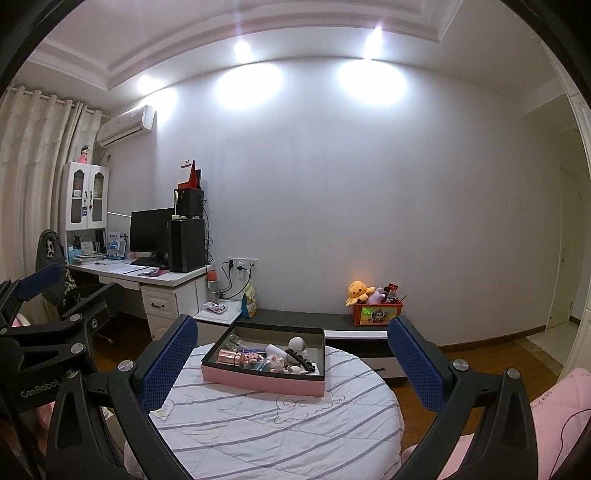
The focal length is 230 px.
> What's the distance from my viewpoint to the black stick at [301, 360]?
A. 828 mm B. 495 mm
B
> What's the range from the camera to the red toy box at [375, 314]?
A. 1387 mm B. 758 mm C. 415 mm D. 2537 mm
A
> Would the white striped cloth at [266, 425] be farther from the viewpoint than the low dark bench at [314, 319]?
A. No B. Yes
A
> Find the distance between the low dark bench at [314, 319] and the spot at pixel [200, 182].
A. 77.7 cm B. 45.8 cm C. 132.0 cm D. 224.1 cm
C
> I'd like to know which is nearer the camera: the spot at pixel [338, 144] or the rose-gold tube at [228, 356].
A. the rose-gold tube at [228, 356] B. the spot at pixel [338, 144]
A
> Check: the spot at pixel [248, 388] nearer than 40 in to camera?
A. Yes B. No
A
